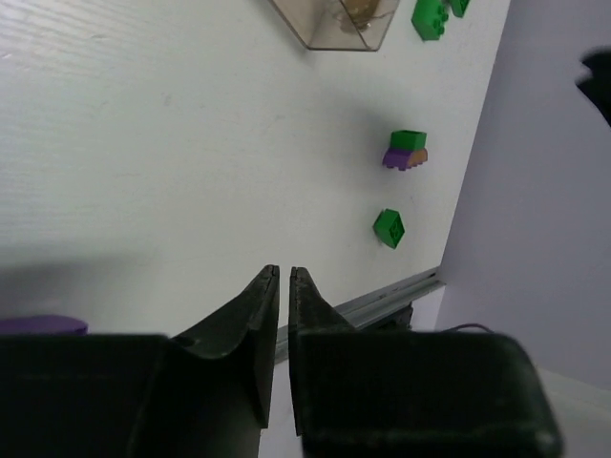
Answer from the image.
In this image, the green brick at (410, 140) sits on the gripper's right.
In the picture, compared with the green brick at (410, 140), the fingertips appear lower.
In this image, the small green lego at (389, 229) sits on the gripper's right.
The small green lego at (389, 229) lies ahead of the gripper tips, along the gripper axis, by 229 mm.
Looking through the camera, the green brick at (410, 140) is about 451 mm away.
